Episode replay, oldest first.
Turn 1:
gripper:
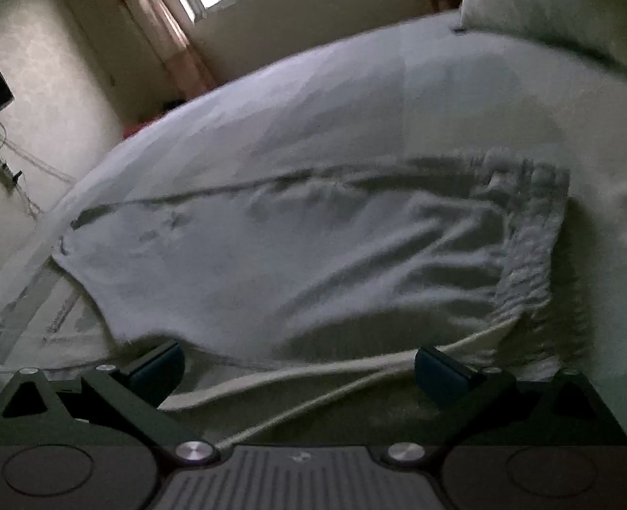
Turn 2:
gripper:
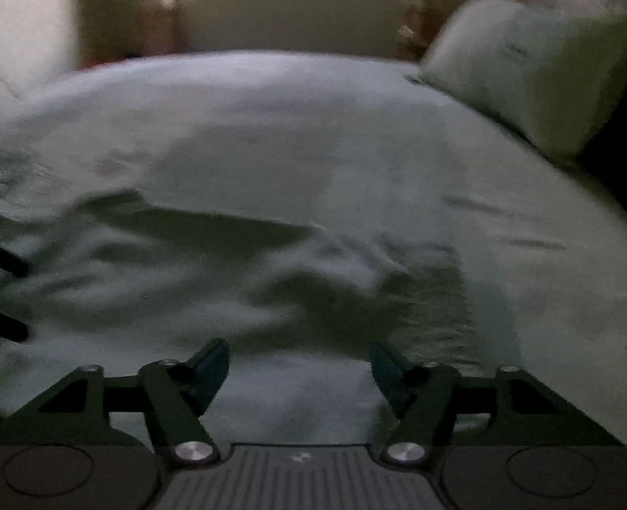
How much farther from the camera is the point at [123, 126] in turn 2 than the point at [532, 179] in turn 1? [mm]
353
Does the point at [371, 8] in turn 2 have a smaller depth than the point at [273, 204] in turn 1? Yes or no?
No.
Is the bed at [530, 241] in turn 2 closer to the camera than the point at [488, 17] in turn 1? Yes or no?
Yes.
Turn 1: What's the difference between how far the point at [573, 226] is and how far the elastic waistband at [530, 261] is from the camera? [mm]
29
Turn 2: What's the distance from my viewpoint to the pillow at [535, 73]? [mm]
503
